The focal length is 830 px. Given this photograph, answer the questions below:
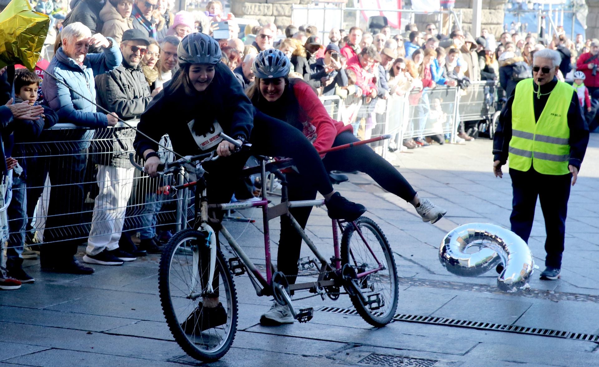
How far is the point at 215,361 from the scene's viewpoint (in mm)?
4348

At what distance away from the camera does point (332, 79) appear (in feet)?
36.6

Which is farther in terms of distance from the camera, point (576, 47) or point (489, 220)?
point (576, 47)

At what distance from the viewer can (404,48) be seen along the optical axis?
52.0 ft

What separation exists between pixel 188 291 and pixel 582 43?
2890cm

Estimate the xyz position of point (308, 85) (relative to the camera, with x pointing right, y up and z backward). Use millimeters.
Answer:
(59, 629, -5352)

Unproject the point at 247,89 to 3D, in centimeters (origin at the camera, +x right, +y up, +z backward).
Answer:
(-34, 61, -541)

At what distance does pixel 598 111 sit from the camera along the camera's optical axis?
1884cm

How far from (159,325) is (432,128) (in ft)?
34.4

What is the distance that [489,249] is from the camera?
222 inches

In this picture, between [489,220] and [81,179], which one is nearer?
[81,179]

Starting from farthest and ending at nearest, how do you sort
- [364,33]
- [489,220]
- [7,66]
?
[364,33]
[489,220]
[7,66]

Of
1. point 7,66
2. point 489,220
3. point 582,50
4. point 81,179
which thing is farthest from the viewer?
point 582,50

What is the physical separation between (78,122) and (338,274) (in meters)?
2.42

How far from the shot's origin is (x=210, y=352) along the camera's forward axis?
4.33m

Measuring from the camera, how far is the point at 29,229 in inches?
236

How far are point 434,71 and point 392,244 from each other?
25.0ft

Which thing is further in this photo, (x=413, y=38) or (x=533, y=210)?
(x=413, y=38)

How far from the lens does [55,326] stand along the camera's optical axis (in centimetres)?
496

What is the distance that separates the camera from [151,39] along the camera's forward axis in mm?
7246

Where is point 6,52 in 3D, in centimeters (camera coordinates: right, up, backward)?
(-159, 71, -453)

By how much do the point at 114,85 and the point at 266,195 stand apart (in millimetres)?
2558

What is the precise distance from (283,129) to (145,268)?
2.37 m
